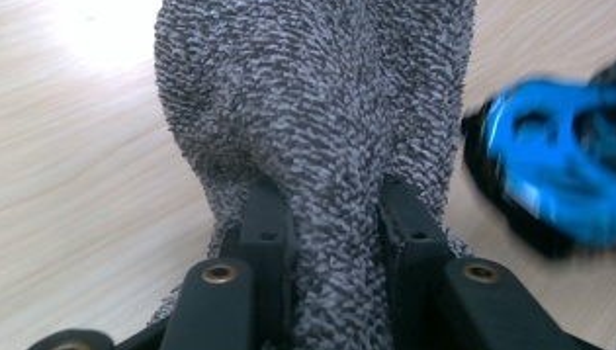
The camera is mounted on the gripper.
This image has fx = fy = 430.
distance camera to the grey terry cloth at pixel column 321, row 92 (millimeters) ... 85
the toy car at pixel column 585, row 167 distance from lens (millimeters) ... 143
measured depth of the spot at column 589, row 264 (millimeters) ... 227
